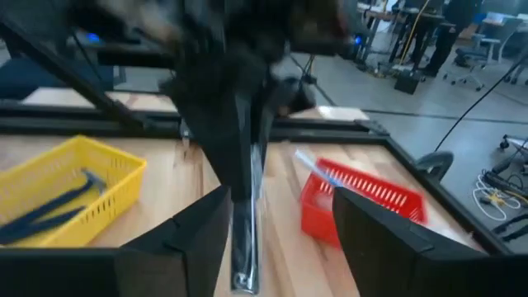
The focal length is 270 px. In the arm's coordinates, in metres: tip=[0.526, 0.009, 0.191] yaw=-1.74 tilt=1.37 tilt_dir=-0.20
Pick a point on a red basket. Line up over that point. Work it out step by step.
Red basket: at (398, 199)
Spot straight below the gripper: (264, 281)
Offset right in the image ≈ 0.210 m
Offset up in the image ≈ 0.202 m
Image right, in the arm's axes = (cos(yaw), sin(yaw)) = (cos(-1.74), sin(-1.74)) = (-0.168, -0.986)
Image up, in the arm's axes = (-sin(yaw), cos(yaw)) = (0.986, -0.168)
Move = offset right × image right + offset up × image up = 0.210 × (-0.168, -0.986) + 0.202 × (0.986, -0.168) = (0.164, -0.241) m
Goal = tip + move = (0.526, 0.009) + (0.164, -0.241) = (0.690, -0.232) m
Length of the move = √(0.164² + (-0.241)²) = 0.292 m
Lined up already (within 0.02 m)? 0.292 ≥ 0.02, so no
